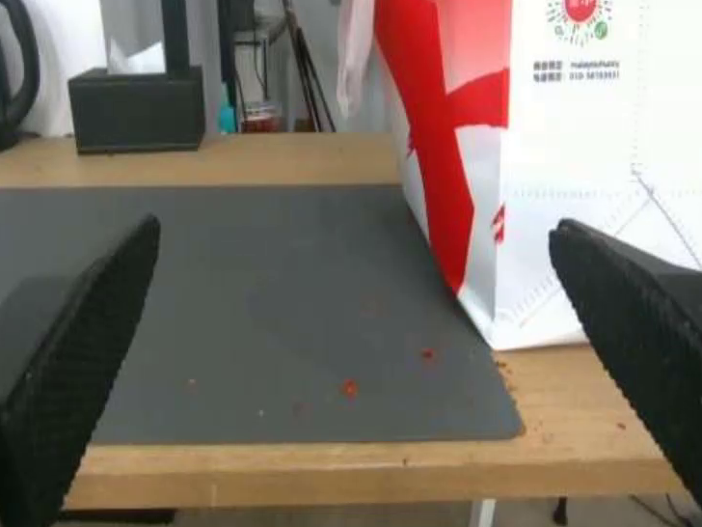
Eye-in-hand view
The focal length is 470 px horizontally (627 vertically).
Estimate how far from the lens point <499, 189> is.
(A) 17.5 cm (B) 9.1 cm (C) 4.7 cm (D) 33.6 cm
D
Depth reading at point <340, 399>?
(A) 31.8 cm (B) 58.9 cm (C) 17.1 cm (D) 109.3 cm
A
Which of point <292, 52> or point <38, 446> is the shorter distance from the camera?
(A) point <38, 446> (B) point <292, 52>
A
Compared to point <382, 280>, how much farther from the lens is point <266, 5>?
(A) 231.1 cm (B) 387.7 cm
A
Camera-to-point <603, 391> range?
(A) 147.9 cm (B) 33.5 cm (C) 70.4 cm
B
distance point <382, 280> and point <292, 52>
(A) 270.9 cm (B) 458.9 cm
A
